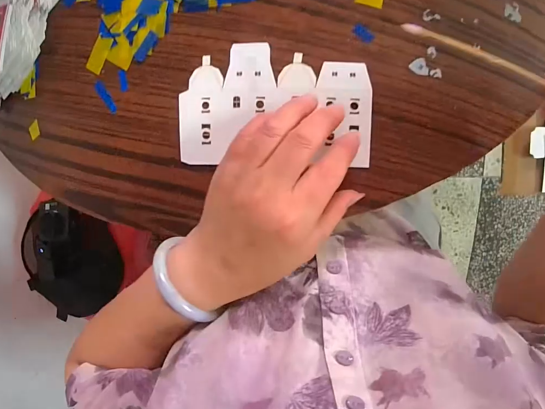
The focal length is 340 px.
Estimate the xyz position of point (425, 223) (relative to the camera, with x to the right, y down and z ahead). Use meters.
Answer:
(0.200, 0.027, 0.409)

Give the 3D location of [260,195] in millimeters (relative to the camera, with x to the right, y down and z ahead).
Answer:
(-7, -5, 203)

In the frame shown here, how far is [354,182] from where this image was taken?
259mm

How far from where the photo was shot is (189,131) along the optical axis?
0.267 metres

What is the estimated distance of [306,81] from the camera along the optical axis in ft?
0.798

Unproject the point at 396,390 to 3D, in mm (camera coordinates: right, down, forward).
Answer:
(76, 124, 185)

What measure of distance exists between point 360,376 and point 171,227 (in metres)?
0.203

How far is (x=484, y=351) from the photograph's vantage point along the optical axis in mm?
189

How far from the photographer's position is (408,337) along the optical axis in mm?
221

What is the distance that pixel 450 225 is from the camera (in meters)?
0.974

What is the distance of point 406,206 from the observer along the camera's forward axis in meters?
0.391

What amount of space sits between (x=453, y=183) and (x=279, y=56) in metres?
0.891

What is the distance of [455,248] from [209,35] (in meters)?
1.040

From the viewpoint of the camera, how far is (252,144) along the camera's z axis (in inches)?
8.51

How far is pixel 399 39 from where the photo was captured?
221 millimetres

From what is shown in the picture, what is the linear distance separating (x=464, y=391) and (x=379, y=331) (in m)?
0.082
